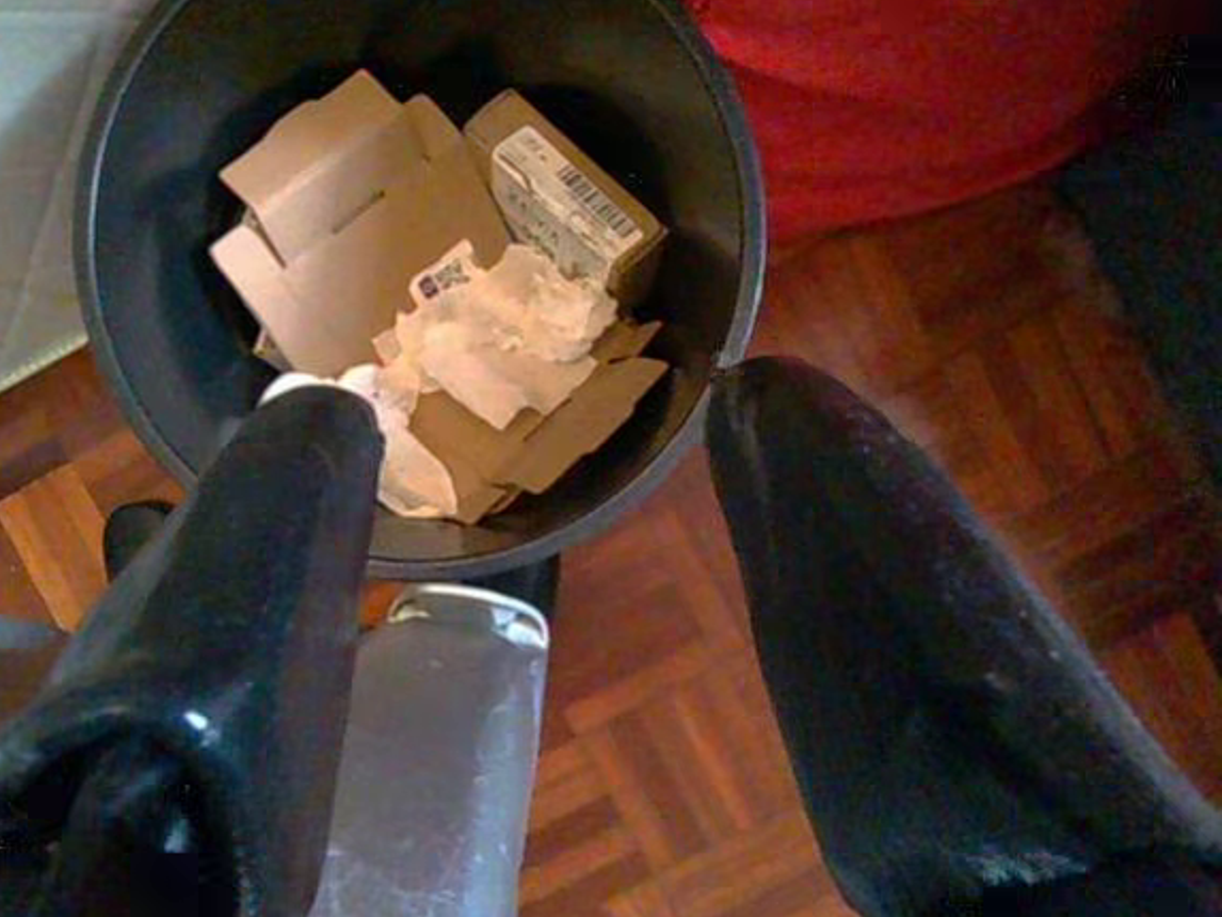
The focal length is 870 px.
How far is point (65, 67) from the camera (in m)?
0.379
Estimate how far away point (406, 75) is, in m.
0.464
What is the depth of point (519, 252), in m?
0.495
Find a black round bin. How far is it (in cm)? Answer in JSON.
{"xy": [116, 265], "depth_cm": 39.1}
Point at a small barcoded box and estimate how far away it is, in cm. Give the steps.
Pixel: (561, 188)
Edge pixels: (470, 124), (646, 282)
Span in the image = sqrt((646 - 470)^2 + (282 - 124)^2) = 237 px
Actual span ≈ 13.3 cm
Depth = focal length * actual span / span in the image = 870 * 13.3 / 237 = 48.8 cm
